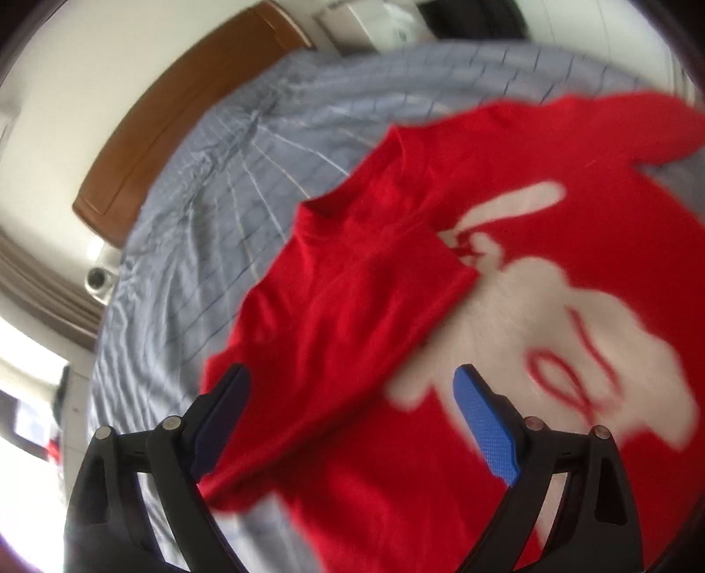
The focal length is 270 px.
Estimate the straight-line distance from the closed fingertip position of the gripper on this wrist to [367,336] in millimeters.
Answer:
21

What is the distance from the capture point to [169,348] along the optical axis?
0.29 m

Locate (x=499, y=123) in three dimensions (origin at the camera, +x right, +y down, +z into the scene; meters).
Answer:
(0.131, -0.146, 0.177)

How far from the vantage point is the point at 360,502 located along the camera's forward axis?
10.1 cm

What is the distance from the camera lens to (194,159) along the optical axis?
37.62 inches

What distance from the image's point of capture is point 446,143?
0.634ft

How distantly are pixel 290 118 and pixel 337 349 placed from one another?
55.8 cm

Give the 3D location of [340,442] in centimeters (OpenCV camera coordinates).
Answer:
(-0.5, 7.8, 12.6)

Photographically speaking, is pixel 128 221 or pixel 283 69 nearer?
pixel 283 69

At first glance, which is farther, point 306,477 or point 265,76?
point 265,76

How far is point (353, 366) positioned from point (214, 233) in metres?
0.35

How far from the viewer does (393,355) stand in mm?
131

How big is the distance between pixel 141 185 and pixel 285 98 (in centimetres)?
112.7

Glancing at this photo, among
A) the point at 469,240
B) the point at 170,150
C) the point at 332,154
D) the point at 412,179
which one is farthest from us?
the point at 170,150

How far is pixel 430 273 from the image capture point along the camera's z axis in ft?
0.48

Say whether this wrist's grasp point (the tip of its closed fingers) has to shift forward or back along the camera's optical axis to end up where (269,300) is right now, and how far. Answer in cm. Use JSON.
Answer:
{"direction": "forward", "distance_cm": 7.2}

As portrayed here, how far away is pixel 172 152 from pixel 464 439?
1.75 metres

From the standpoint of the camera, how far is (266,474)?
0.13 m

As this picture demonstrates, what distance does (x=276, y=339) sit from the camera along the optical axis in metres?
0.17

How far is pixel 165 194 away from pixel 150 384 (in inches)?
44.10

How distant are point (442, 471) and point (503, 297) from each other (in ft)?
0.29

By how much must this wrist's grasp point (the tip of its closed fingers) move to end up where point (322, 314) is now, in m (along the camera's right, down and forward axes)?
(-0.017, -0.021, 0.035)

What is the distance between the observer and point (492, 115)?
0.609ft

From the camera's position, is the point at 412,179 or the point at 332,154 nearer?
the point at 412,179

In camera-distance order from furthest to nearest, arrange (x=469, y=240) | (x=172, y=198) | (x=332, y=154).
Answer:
(x=172, y=198) > (x=332, y=154) > (x=469, y=240)

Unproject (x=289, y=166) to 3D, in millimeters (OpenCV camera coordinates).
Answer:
(-83, -172, 341)

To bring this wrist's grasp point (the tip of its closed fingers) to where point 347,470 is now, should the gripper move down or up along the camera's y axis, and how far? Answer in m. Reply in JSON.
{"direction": "down", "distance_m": 0.054}
